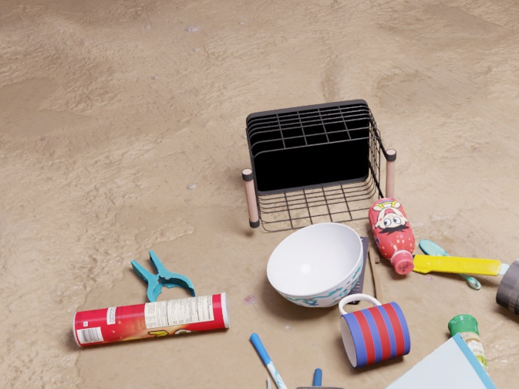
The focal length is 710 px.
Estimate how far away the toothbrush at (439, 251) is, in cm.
109.6
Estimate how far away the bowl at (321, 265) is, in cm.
103.9
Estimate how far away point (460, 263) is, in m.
1.058
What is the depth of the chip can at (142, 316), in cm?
101.5
